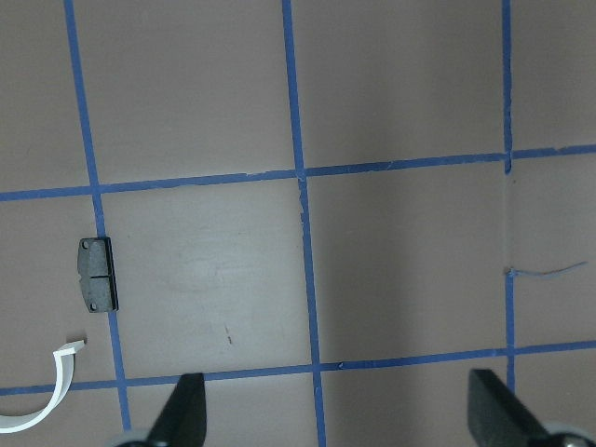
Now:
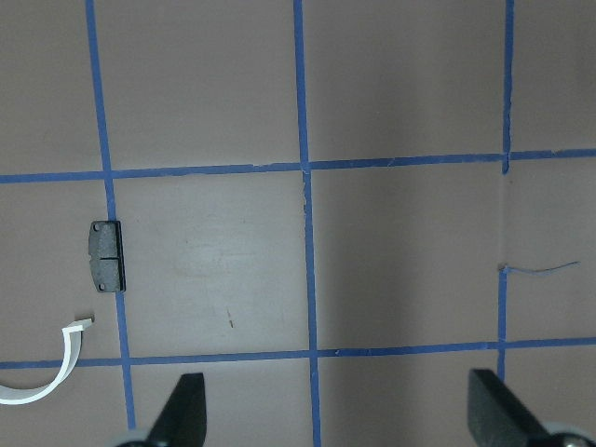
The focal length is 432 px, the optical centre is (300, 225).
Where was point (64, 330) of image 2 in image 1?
[56, 353]
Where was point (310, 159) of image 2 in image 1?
[305, 166]
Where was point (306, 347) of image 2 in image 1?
[309, 362]
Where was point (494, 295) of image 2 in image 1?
[502, 300]
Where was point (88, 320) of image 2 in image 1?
[81, 342]
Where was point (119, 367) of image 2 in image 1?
[115, 389]
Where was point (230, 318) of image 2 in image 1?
[228, 334]
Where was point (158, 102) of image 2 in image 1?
[145, 113]
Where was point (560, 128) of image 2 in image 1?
[562, 124]
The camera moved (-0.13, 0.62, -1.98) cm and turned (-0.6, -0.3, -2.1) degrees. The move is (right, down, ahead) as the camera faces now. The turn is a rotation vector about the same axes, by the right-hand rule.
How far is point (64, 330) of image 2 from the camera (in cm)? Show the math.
In image 1: (56, 353)
Lens distortion: small
With the camera's turn undone = (56, 353) rotated by (0.6, 0.3, 2.1) degrees = (55, 339)
Disparity in x = 55 − 64 = -9 px, too small to triangulate
Depth ≈ 51.4 cm
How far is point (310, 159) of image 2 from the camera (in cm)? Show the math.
In image 1: (305, 166)
Lens distortion: small
With the camera's turn undone = (305, 166) rotated by (0.6, 0.3, 2.1) degrees = (310, 162)
Disparity in y = 162 − 159 = 3 px, too small to triangulate
Depth ≈ 51.7 cm
